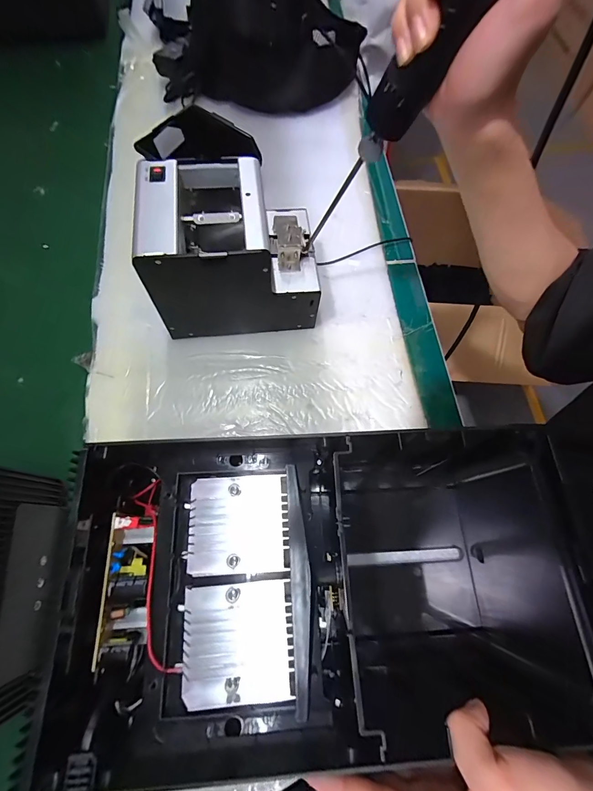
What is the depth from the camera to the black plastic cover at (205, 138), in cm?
50.5
